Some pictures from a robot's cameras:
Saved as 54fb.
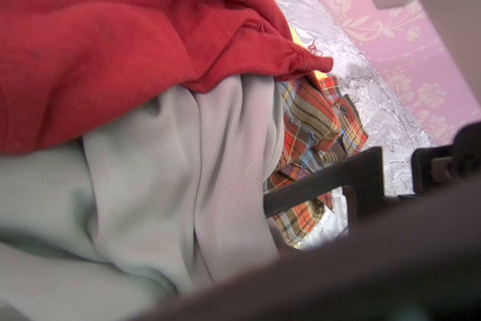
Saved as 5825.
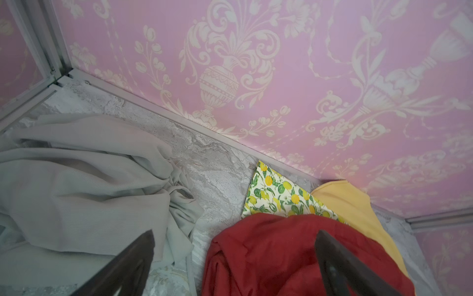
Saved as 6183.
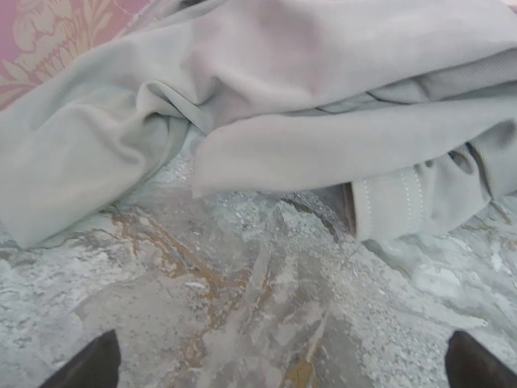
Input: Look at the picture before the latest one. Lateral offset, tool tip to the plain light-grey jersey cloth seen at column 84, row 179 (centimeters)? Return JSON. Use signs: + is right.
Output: {"right_cm": -17.3}
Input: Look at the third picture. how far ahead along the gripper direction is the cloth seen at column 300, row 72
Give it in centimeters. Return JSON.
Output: {"estimate_cm": 10.6}
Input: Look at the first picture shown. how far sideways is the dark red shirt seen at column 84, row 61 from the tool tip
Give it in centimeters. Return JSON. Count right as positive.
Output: {"right_cm": -5.0}
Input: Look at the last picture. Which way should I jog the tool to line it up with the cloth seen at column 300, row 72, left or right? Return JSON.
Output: {"estimate": "right"}
